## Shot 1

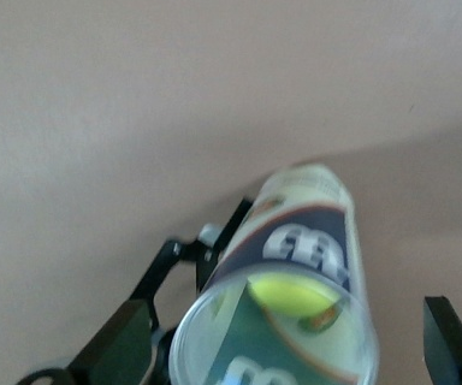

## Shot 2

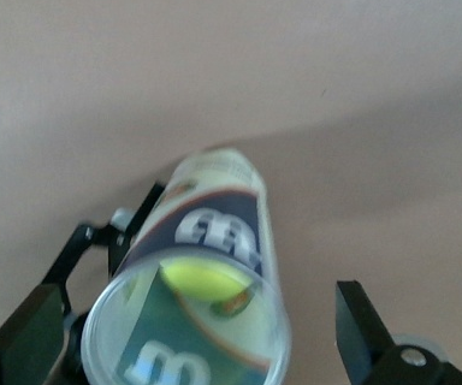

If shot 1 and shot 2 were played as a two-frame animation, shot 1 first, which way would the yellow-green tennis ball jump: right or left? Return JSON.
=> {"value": "left"}
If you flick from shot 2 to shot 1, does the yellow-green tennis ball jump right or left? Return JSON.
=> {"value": "right"}
